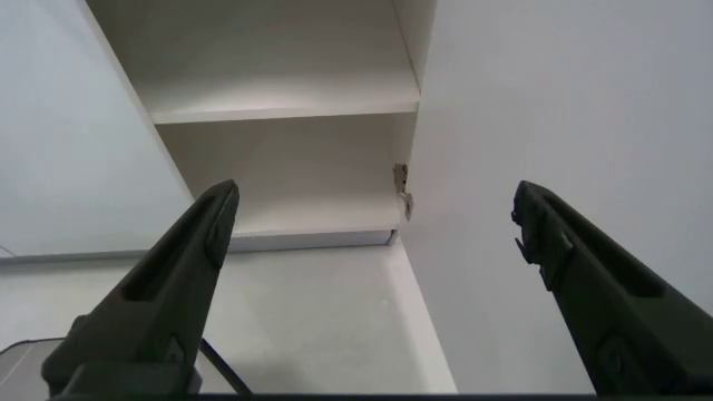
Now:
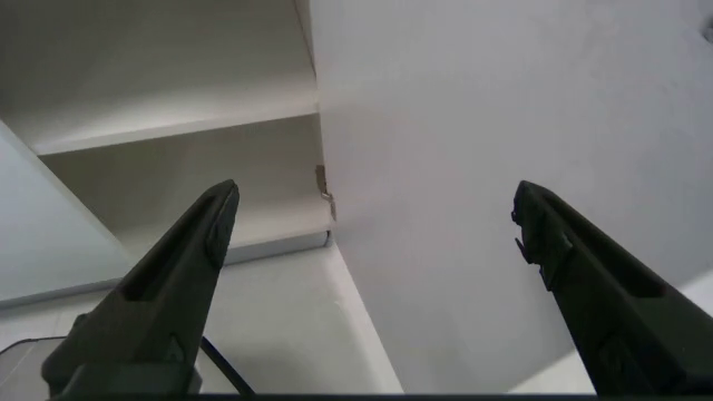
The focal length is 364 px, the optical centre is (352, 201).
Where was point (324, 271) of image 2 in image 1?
[383, 269]
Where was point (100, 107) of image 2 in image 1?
[210, 85]
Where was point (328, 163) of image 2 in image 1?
[412, 163]
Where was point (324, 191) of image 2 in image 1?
[402, 189]
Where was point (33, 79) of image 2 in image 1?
[153, 54]
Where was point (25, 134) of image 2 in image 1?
[147, 103]
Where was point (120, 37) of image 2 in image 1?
[229, 22]
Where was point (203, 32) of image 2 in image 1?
[305, 24]
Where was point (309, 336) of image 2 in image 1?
[362, 331]
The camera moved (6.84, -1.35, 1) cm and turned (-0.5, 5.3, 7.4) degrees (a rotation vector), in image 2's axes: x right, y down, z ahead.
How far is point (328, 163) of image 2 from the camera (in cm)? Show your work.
In image 1: (412, 163)
Lens distortion: small
With the camera's turn undone = (412, 163) rotated by (0.5, -5.3, -7.4) degrees = (372, 155)
Disparity in x = 372 - 328 = 44 px
Pixels from centre = 372 - 352 = 20 px
Depth = (focal length * move right - pixels from centre * move ahead) / disparity = (364 * 6.84 - 20 * 1) / 44 = (2489.76 - 20) / 44 = 2469.76 / 44 = 56.1 cm
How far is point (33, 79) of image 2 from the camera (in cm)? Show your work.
In image 1: (153, 54)
Lens distortion: small
With the camera's turn undone = (153, 54) rotated by (0.5, -5.3, -7.4) degrees = (87, 72)
Disparity in x = 87 - 33 = 54 px
Pixels from centre = 87 - 352 = -265 px
Depth = (focal length * move right - pixels from centre * move ahead) / disparity = (364 * 6.84 - (-265) * 1) / 54 = (2489.76 - (-265)) / 54 = 2754.76 / 54 = 51.0 cm
